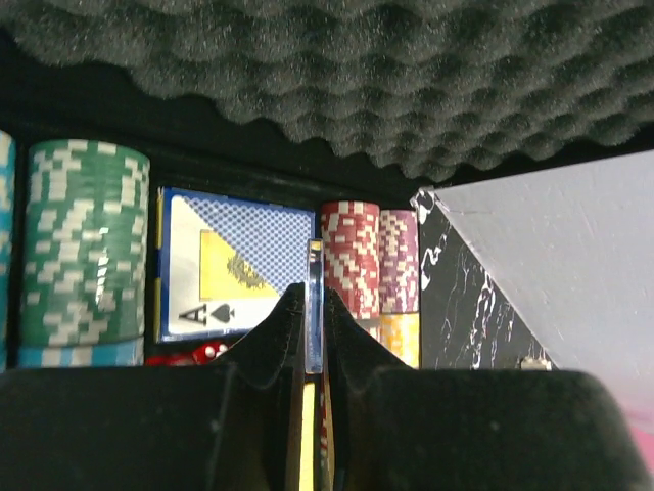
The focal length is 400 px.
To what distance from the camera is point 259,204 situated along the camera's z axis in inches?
8.03

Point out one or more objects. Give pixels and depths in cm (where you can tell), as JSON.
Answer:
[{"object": "thin disc", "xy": [316, 292]}, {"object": "chip rows", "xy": [81, 239], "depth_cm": 13.0}]

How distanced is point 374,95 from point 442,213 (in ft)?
0.816

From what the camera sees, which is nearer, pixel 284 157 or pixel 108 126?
pixel 108 126

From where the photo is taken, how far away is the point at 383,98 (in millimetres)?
173

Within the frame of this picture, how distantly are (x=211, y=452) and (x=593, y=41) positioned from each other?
16.0 cm

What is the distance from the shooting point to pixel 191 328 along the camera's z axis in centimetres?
17.5

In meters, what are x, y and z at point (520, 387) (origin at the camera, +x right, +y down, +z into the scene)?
(0.017, 0.011, 0.033)

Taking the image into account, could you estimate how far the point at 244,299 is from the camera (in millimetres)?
195

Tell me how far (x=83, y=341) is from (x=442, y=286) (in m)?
0.330

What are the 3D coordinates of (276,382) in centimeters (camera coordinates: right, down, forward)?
(-0.8, 2.3, 7.0)

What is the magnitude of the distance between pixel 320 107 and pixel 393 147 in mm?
76

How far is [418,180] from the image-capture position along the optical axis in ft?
0.923

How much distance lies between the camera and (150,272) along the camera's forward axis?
166 mm

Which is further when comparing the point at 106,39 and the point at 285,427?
the point at 106,39

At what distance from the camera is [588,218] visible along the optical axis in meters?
0.346

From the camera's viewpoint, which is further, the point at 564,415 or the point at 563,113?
the point at 563,113

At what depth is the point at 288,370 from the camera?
3.38 inches
